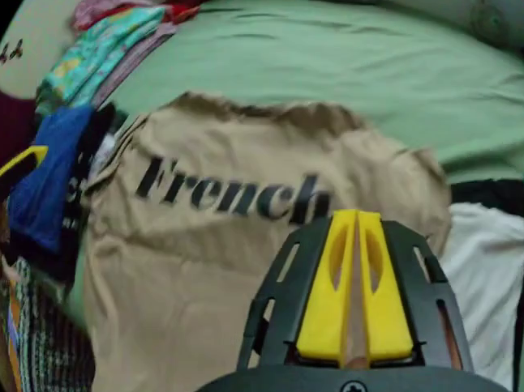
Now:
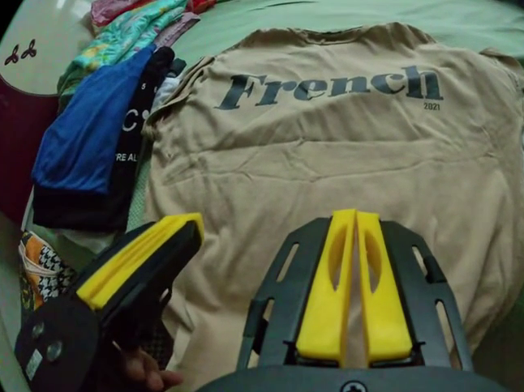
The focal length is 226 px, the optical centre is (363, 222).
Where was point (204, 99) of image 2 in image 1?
[126, 178]
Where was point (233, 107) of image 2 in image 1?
[144, 197]
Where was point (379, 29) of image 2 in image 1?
[300, 111]
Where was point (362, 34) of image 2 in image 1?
[282, 115]
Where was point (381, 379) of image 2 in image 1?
on the gripper
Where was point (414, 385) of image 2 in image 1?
on the gripper
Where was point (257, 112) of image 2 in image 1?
[159, 212]
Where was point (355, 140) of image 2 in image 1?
[225, 271]
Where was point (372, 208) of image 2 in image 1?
[222, 344]
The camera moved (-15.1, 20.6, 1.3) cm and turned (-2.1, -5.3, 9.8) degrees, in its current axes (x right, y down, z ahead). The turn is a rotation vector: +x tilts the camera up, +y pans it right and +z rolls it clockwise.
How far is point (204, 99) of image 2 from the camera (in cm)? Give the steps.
Match in image 1: (126, 178)
Lens distortion: too large to triangulate
Depth ≈ 32.2 cm
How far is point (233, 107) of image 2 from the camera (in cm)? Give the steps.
Match in image 1: (144, 197)
Lens distortion: too large to triangulate
Depth ≈ 32.0 cm
